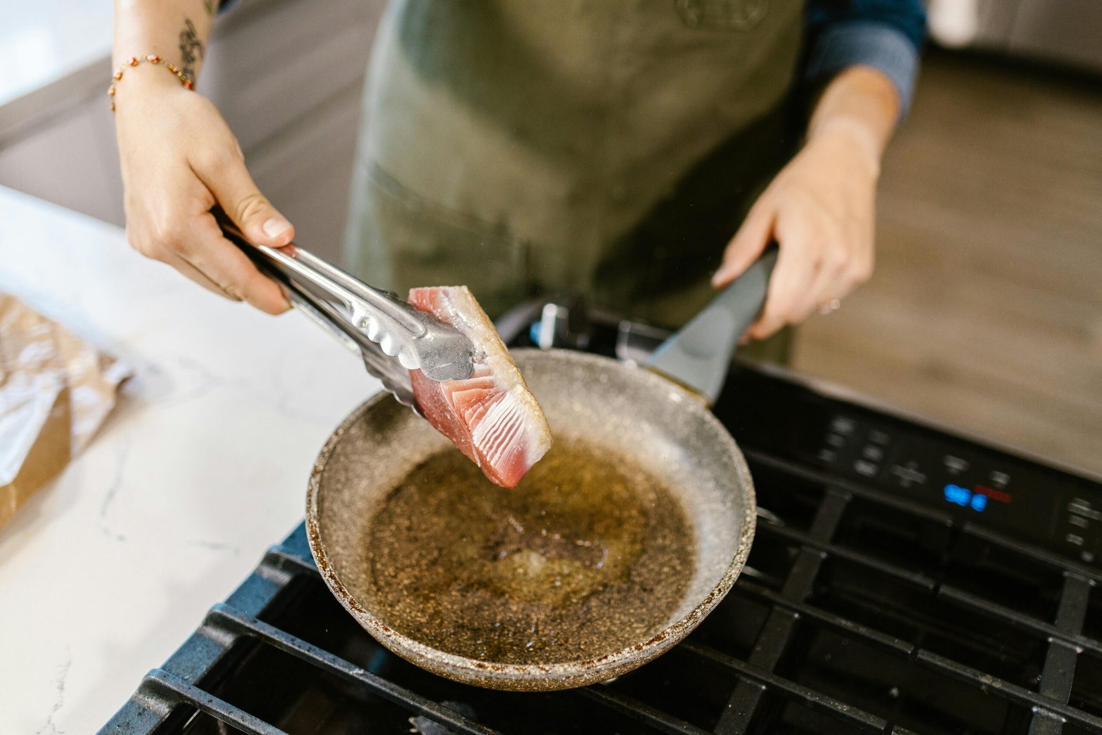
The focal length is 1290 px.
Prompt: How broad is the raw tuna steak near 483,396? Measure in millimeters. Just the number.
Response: 57

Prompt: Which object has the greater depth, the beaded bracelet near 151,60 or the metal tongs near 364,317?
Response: beaded bracelet

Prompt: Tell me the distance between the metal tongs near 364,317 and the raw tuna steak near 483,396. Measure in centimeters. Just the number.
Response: 7.7

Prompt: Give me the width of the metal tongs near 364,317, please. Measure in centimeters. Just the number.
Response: 3.6

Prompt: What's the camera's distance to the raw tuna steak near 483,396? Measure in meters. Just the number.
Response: 0.699

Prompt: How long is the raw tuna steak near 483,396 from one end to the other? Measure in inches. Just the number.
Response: 4.5

